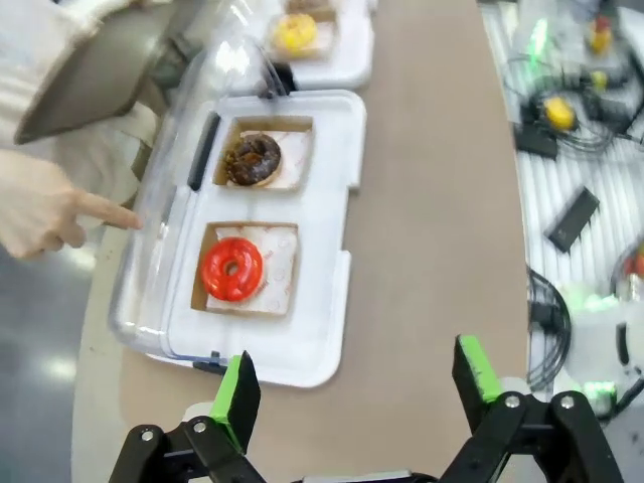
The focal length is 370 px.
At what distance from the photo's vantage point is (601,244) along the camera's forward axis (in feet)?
1.85

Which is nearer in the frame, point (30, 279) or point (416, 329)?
point (416, 329)

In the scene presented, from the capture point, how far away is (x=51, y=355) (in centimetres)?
149.2

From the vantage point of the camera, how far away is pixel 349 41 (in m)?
0.63

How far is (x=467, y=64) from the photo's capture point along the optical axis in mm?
581

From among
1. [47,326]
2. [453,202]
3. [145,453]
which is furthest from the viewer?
[47,326]

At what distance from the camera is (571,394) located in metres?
0.09

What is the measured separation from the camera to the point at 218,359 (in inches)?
16.96

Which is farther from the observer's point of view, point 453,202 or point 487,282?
point 453,202

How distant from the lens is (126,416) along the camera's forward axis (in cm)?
47.9

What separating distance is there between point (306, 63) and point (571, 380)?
73.6 cm

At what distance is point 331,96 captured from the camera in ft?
1.86

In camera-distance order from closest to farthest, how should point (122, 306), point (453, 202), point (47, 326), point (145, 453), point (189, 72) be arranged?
point (145, 453), point (122, 306), point (189, 72), point (453, 202), point (47, 326)

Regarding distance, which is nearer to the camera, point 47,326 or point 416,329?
point 416,329

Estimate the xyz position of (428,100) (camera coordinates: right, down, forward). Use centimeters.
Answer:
(18.0, -24.7, 56.5)

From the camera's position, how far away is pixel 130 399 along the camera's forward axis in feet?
1.59

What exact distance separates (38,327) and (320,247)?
194.5 centimetres

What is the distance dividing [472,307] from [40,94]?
2.781ft

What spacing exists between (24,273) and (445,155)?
234.2 cm

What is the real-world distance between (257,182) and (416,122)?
27.1 centimetres

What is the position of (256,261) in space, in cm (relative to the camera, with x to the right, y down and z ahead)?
(-8.8, 2.0, 48.5)

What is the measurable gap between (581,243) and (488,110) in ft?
1.01

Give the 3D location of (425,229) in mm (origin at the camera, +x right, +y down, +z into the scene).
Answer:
(144, -23, 494)
